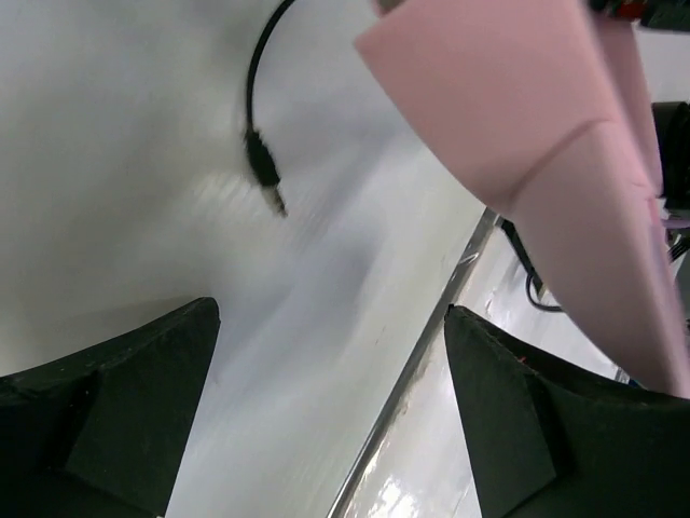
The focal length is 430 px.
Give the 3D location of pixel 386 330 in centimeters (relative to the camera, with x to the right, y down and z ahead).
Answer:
(2.2, 3.6, 22.5)

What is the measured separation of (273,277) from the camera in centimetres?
16.8

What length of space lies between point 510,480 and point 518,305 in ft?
0.81

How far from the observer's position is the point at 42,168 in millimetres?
111

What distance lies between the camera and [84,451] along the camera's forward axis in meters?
0.08

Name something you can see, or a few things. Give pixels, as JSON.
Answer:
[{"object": "pink cat ear", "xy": [518, 130]}, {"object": "loose cable plug", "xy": [264, 174]}]

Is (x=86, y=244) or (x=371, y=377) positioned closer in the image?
(x=86, y=244)

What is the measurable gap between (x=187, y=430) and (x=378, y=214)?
12.2 cm

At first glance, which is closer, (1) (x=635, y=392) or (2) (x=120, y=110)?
(1) (x=635, y=392)

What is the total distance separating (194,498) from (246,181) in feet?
0.41

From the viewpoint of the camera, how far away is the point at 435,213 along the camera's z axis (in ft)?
0.76

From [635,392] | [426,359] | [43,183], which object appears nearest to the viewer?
[635,392]

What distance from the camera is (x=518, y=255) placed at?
0.967 feet

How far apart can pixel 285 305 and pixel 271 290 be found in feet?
0.03

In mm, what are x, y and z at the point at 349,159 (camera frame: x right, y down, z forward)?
(2, -44, 181)

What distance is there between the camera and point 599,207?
8.5cm

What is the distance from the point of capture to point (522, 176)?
0.09 meters

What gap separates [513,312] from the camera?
313 mm
